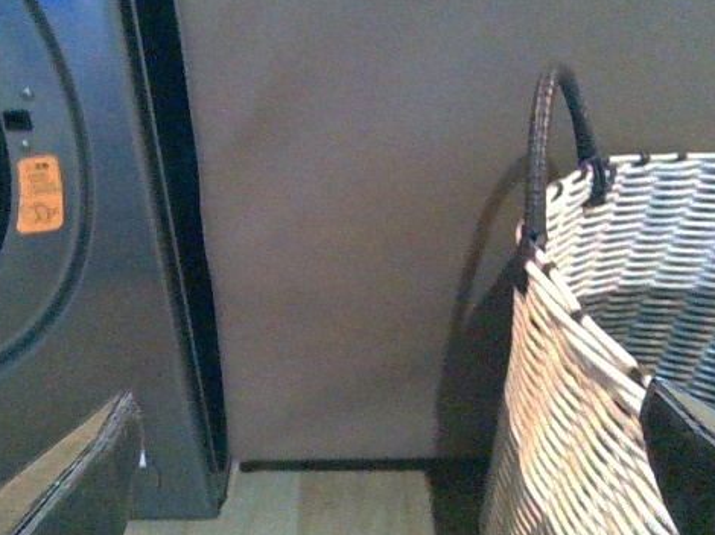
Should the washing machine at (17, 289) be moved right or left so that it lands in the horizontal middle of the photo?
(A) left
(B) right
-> (B) right
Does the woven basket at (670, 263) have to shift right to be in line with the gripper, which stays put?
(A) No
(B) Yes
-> (A) No
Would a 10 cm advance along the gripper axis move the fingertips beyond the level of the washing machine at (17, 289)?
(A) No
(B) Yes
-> (A) No
